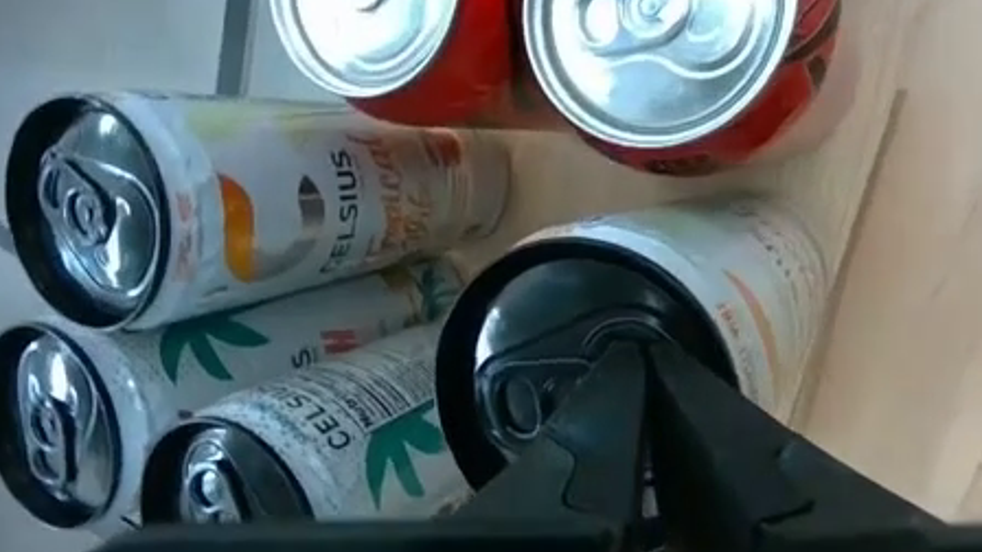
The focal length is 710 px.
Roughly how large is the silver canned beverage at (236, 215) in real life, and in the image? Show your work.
True span ≈ 15.0 cm
Edge pixels: (6, 204), (490, 229)
Apparent span = √((490 - 6)² + (229 - 204)²) = 485 px
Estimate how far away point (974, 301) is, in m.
0.268
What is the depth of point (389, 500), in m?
0.158
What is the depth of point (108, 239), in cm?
15.8
